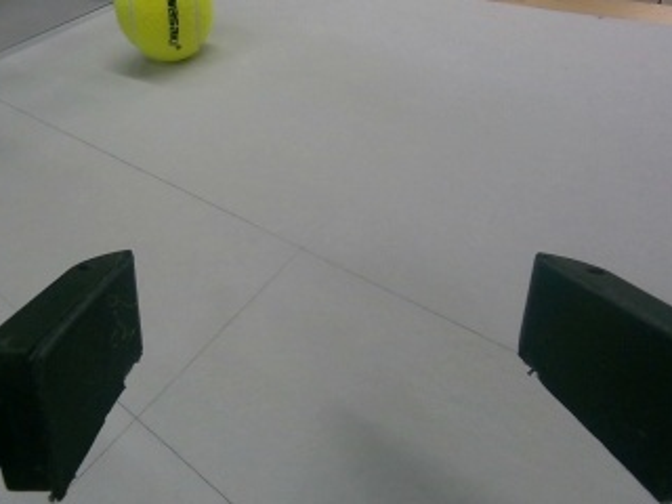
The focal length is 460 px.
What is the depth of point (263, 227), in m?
0.212
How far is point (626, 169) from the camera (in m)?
0.218
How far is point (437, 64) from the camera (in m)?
0.301
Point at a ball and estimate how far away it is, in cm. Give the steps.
Pixel: (162, 26)
Edge pixels: (122, 31), (208, 31)
Size in the image = 208 - 122 = 86 px
Real size ≈ 5.8 cm
Distance = focal length * real size / size in the image = 460 * 5.8 / 86 = 31.0 cm
